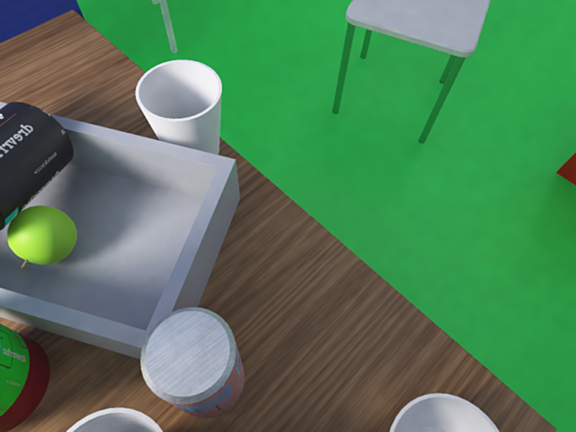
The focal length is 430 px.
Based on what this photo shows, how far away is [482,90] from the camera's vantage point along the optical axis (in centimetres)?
191.8

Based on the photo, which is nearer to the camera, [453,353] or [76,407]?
[76,407]

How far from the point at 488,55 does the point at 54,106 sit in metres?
2.040

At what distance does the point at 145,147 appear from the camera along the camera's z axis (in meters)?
0.441

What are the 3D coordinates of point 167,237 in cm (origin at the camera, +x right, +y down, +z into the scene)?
(-13.3, 2.4, 47.0)

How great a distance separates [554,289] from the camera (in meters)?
1.453

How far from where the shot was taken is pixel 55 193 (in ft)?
1.619

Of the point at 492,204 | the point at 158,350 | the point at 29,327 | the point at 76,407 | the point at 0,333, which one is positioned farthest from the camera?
the point at 492,204

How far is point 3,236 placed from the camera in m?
0.464

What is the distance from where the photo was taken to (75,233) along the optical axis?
43.7cm

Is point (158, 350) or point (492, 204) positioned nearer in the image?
point (158, 350)

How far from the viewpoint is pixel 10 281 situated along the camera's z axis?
439 mm

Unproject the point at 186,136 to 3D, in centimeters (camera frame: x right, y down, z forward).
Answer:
(-10.7, -8.4, 45.1)

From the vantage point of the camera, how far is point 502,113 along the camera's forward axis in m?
1.852

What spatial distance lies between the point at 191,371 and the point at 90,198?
0.947 feet

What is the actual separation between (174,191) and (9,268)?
187 millimetres

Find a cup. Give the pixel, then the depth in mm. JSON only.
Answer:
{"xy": [181, 100], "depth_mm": 506}

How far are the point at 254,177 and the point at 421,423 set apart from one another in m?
0.314

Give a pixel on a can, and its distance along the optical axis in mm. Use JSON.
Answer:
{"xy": [194, 362], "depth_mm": 292}
